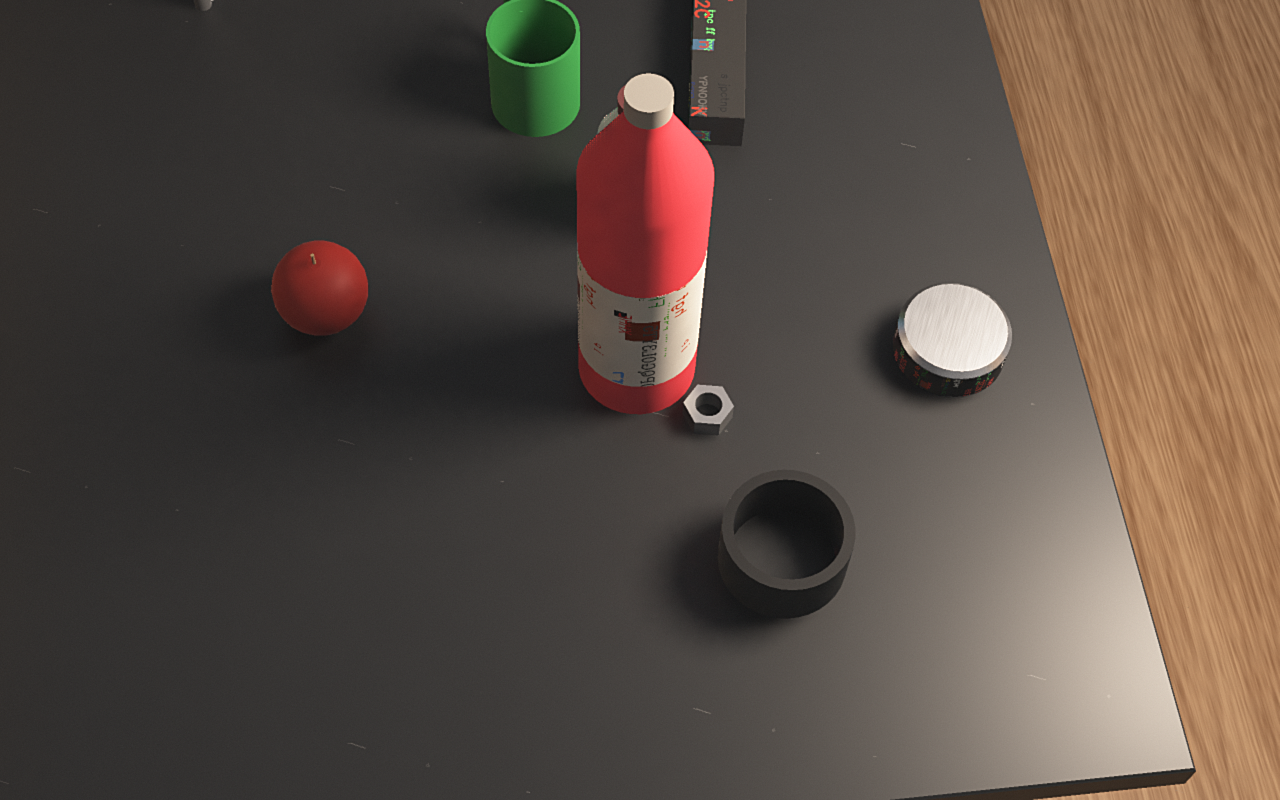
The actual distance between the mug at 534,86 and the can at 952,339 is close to 0.38 m.
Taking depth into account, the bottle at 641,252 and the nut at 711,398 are 0.21 m apart.
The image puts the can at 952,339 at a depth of 1.30 m.
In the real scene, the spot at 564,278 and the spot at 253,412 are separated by 0.26 m, point to point.
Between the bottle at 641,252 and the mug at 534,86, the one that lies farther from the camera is the mug.
